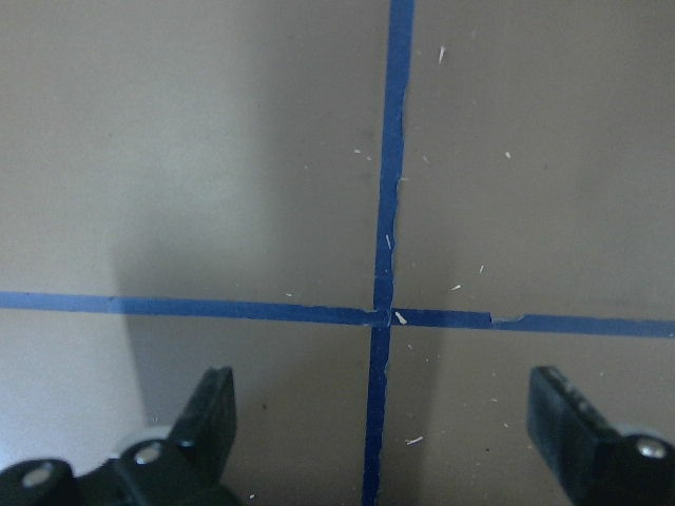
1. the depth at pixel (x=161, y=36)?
209 mm
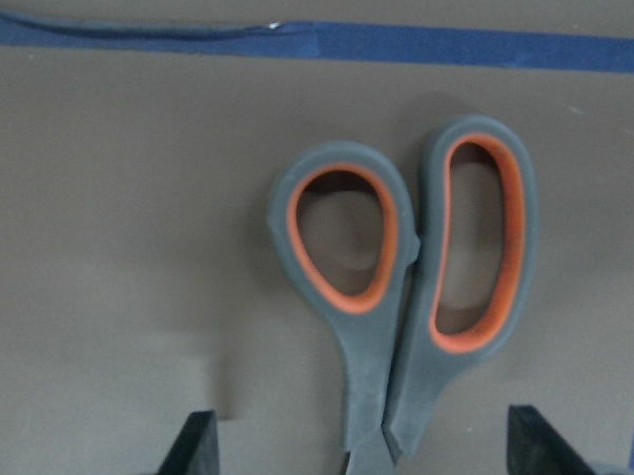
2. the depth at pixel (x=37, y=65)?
129 mm
